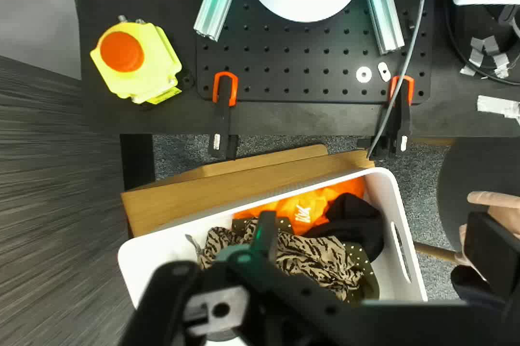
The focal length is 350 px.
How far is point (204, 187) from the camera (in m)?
0.60
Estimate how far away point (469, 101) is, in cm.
48.7
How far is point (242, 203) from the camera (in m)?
0.53
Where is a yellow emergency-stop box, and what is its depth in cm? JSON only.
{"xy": [152, 72], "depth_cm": 40.8}
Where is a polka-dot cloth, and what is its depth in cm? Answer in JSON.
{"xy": [369, 281], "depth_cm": 56.4}
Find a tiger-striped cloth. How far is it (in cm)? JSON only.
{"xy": [309, 253], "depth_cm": 54.9}
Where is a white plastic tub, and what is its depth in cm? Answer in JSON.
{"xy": [391, 284], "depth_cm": 64.0}
